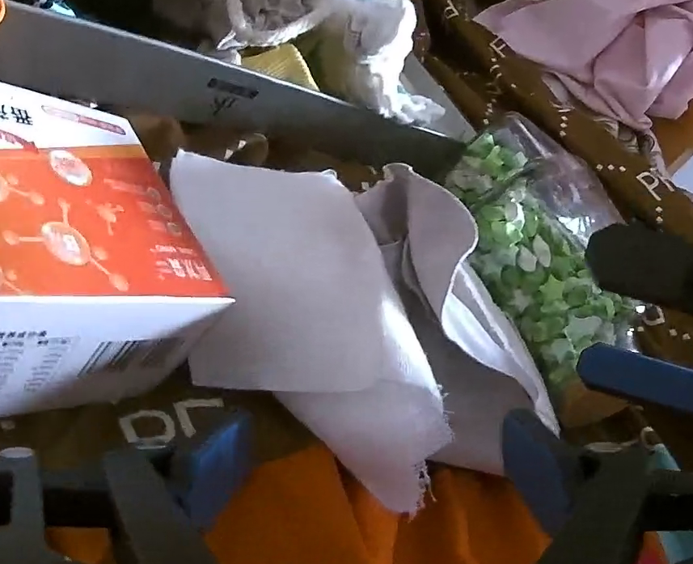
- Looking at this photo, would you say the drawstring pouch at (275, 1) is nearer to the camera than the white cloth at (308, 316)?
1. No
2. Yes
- 1
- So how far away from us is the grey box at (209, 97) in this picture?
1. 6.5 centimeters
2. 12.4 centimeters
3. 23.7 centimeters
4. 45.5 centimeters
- 3
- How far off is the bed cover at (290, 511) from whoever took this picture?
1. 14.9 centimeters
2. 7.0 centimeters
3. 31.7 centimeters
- 1
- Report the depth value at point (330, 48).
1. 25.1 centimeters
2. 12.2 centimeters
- 1
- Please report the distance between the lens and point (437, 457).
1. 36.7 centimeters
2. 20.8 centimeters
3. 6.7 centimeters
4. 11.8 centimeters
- 2
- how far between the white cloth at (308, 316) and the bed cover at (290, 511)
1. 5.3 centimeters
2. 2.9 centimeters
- 1
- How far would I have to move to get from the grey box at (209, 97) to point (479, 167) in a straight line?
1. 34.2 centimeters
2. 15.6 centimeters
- 2
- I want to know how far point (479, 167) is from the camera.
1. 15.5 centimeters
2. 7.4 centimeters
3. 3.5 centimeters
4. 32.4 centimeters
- 4
